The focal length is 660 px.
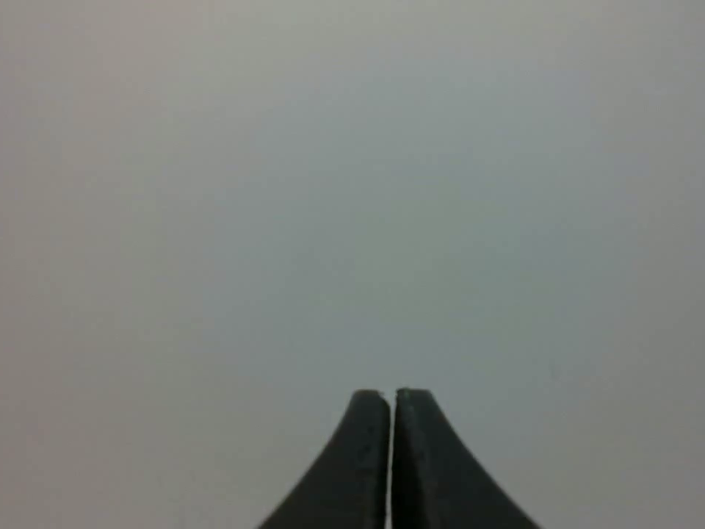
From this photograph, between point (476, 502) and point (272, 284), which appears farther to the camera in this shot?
point (272, 284)

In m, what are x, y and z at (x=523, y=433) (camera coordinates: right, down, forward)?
(0.088, 0.087, 0.337)

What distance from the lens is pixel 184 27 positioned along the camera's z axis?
0.34 m

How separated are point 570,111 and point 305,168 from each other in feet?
0.45

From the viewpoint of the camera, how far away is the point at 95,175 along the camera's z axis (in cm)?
34.7

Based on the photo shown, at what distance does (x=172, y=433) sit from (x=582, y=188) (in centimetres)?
24.5

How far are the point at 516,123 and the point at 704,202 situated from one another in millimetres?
104

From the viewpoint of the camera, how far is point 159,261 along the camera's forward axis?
1.134ft

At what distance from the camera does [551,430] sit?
0.34 meters

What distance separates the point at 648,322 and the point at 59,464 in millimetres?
312

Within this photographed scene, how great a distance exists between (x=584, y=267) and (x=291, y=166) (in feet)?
0.52

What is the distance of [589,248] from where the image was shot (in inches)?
13.17

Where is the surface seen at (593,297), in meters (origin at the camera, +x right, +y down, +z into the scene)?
(0.123, 0.017, 0.335)

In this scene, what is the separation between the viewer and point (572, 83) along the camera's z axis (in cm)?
33.3

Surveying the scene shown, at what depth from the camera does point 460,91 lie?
337mm

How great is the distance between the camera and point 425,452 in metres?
0.09

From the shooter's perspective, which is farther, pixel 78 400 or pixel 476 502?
pixel 78 400

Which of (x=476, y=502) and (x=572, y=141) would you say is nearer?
(x=476, y=502)

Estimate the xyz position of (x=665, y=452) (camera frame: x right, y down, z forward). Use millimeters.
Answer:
(160, 97, 334)

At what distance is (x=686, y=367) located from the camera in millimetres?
333

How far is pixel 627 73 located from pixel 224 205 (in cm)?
21.5
